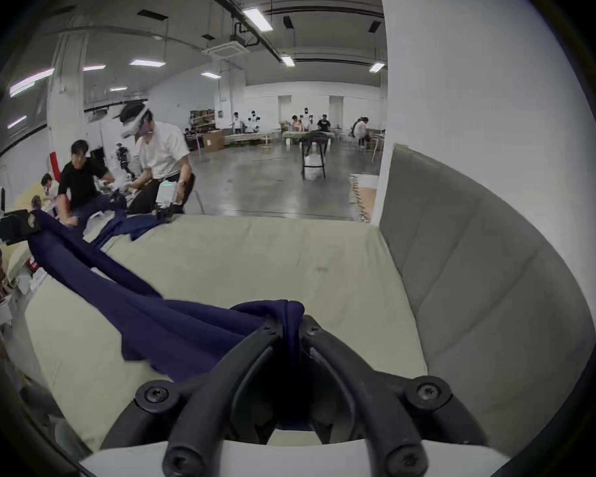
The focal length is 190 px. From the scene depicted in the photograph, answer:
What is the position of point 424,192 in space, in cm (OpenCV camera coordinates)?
(34.4, -12.4, 42.1)

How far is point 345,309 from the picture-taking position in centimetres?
47.8

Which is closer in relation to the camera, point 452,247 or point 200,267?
point 452,247

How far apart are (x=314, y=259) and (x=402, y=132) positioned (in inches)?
29.40

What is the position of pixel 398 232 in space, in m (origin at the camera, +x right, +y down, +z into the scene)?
(0.353, -0.021, 0.596)

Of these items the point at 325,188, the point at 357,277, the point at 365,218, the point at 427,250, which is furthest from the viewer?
the point at 325,188

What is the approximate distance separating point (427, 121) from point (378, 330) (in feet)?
2.391

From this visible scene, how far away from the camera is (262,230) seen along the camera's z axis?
31.15 inches

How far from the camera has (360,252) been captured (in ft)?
2.214

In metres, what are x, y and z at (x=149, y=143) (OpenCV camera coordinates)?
(-1.039, -0.670, 0.919)

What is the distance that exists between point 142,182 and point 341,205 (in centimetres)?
209.2

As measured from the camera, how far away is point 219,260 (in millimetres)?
632

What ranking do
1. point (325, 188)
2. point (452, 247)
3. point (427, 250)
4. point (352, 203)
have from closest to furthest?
point (452, 247)
point (427, 250)
point (352, 203)
point (325, 188)

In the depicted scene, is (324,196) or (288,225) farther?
(324,196)

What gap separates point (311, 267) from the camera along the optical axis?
2.014ft

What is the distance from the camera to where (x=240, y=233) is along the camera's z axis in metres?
0.775

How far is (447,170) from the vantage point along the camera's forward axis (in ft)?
1.072

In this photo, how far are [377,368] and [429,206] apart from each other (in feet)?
1.355

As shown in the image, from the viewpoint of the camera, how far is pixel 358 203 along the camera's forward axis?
7.009 ft

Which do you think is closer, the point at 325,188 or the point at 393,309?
the point at 393,309

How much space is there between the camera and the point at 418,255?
1.487ft

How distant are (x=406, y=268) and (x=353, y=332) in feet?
0.875

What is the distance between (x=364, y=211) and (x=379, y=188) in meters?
0.786
